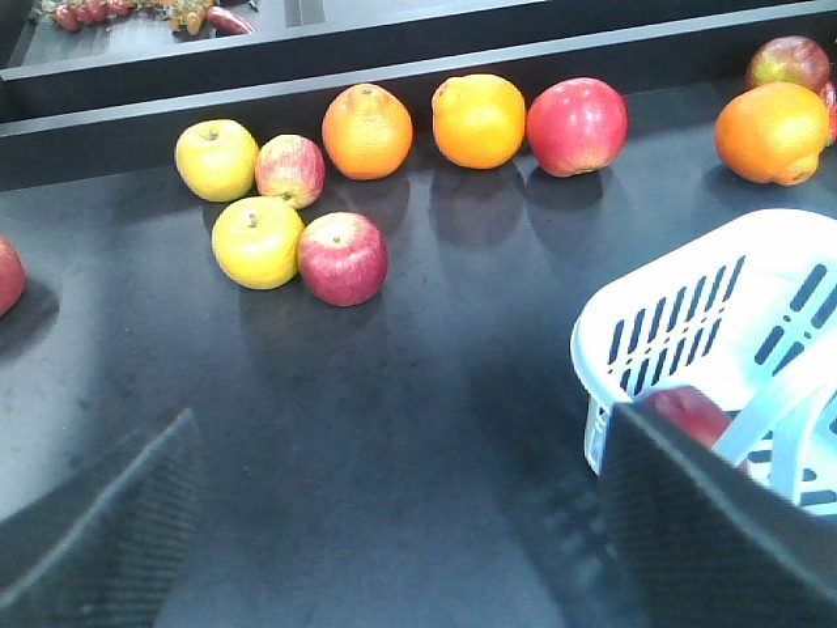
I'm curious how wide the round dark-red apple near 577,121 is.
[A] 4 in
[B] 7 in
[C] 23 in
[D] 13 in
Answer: A
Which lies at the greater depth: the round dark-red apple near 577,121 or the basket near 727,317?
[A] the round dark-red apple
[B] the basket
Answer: A
